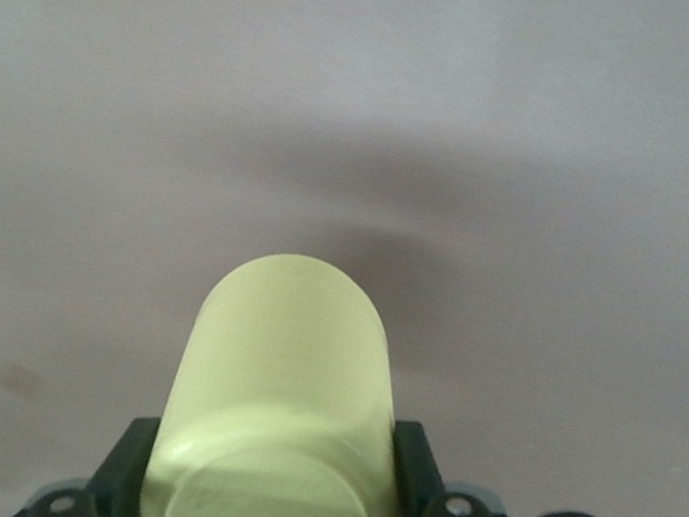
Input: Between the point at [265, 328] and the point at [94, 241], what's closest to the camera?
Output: the point at [265, 328]
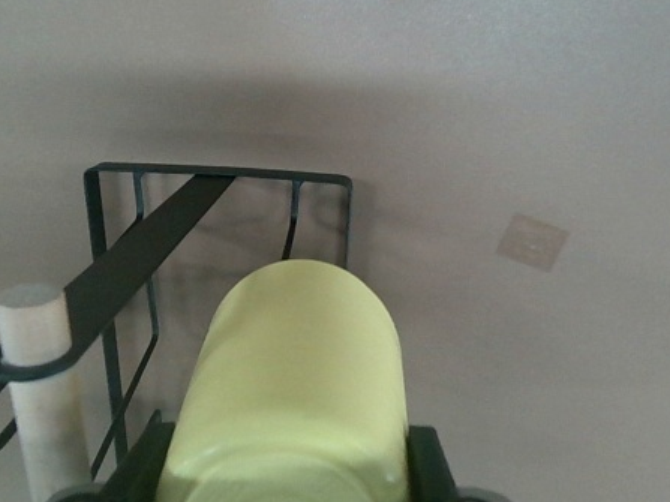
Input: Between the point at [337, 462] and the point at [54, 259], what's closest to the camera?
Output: the point at [337, 462]
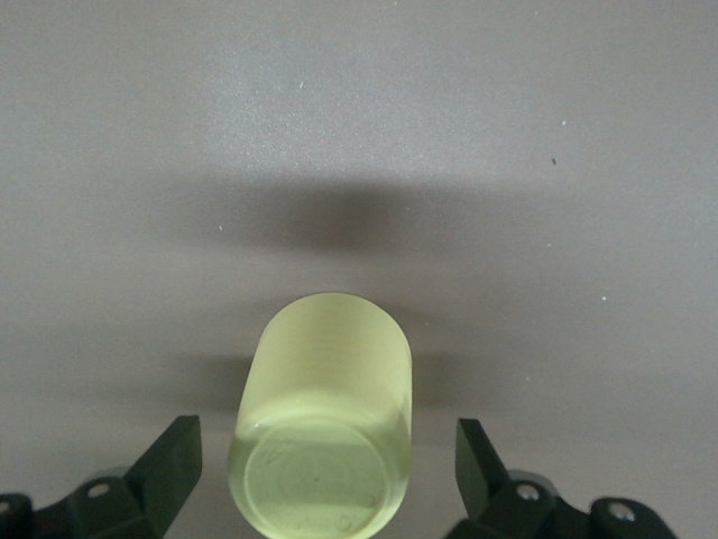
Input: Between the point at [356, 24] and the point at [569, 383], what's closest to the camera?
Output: the point at [356, 24]
